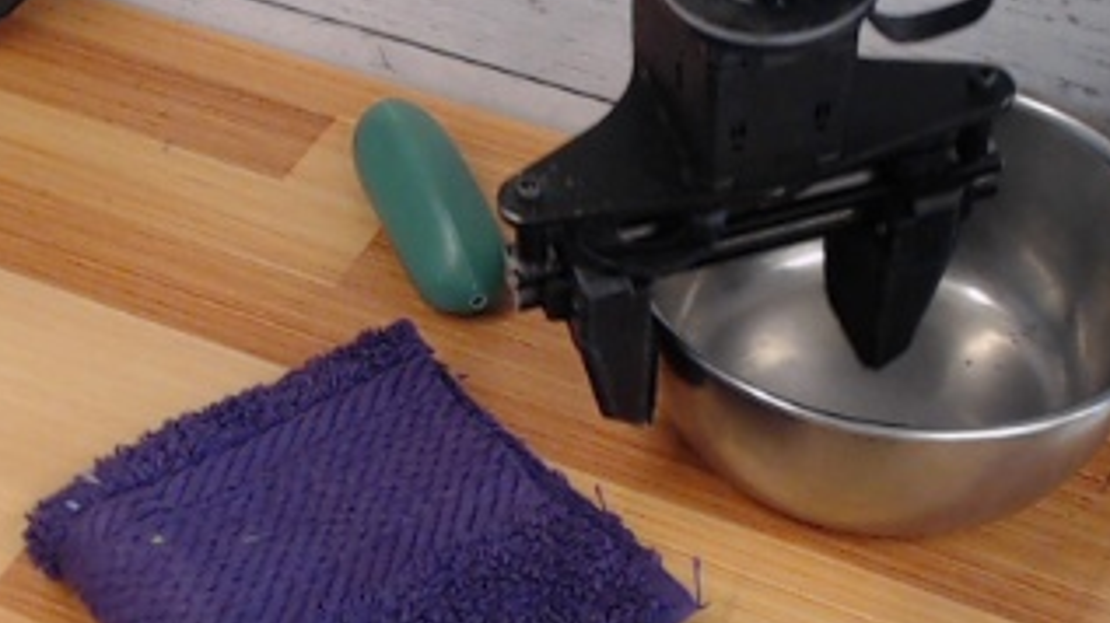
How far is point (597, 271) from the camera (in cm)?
41.4
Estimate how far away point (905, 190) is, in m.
0.422
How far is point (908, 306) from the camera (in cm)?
44.5
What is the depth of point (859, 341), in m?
0.459
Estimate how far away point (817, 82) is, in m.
0.389
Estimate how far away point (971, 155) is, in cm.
43.0
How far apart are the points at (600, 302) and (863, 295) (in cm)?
6.6
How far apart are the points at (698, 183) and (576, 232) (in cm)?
2.6
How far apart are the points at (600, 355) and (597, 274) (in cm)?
2.4
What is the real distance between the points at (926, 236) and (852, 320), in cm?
3.7
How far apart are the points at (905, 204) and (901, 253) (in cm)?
1.1
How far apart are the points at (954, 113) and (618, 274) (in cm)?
7.2
